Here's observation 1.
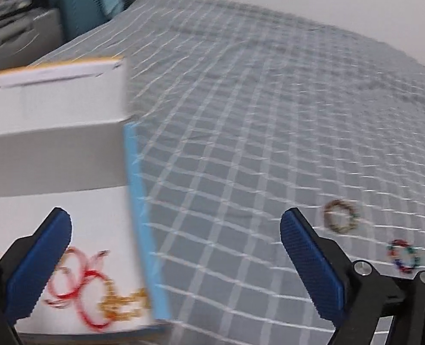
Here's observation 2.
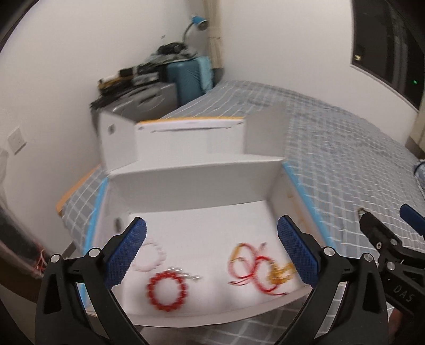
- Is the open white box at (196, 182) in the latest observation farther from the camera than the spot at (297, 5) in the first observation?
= no
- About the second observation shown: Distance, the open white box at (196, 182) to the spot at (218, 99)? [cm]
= 74.9
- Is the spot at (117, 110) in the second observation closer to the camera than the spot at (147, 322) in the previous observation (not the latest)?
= no
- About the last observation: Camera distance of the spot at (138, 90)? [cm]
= 68.5
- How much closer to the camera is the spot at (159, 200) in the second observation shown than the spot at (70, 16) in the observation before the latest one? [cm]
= 44.0
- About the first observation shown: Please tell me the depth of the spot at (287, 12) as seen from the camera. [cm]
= 95.9
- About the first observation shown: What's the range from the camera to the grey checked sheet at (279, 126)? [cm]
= 53.7
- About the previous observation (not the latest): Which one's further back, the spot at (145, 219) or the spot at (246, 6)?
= spot at (246, 6)
